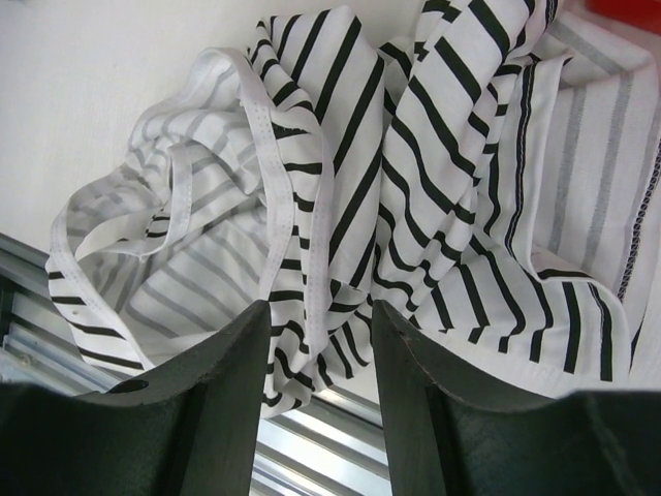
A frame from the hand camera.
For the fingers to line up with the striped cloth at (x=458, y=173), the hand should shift 60 mm to the right.
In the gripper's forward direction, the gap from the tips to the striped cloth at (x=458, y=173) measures 60 mm.
